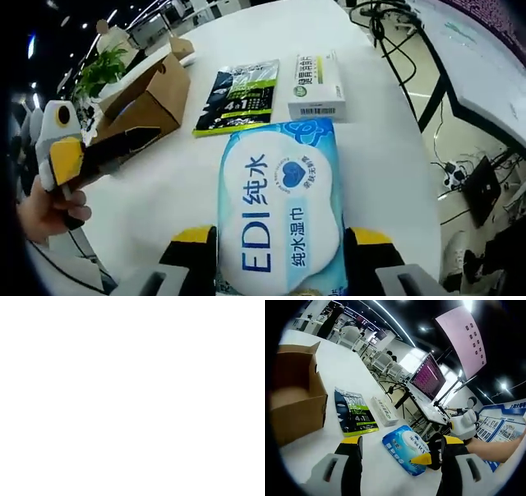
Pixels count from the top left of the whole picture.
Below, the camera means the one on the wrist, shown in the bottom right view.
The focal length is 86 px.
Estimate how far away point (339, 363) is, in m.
0.34
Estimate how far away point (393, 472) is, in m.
0.15
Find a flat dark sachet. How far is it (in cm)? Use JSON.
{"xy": [354, 412], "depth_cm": 21.7}
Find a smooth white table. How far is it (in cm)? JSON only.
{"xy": [342, 373], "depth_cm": 31.2}
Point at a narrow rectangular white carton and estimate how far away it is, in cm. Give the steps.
Pixel: (384, 411)
Endpoints: (372, 396), (393, 425)
Apparent size = √((393 − 372)² + (425 − 396)²) = 36 px
Actual size ≈ 13.0 cm
Depth = focal length × actual size ÷ apparent size = 86 × 13.0 ÷ 36 = 31.1 cm
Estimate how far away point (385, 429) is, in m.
0.27
